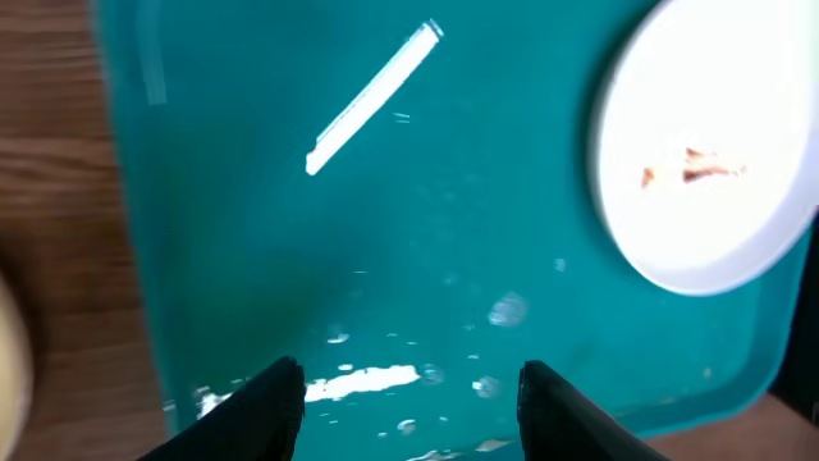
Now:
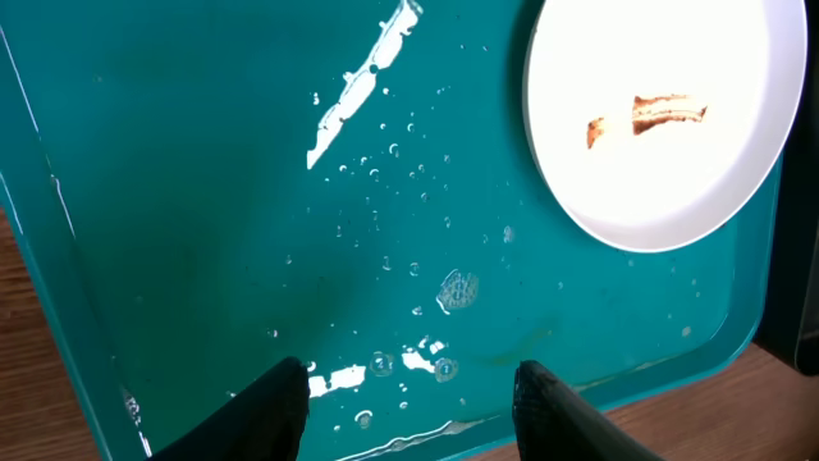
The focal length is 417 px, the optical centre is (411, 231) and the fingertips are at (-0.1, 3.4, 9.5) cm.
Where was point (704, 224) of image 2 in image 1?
[735, 273]
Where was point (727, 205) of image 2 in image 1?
[757, 258]
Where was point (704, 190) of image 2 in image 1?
[737, 241]
